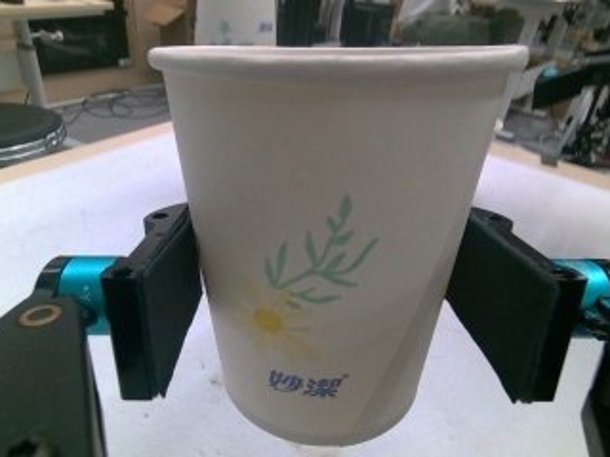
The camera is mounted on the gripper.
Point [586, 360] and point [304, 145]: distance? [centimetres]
28.2 cm
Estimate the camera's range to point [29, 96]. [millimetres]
1669 mm
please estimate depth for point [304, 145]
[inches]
2.6 in
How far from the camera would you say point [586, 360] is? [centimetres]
26.5 cm
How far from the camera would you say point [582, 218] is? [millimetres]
434 mm
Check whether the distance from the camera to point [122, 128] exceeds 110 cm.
yes
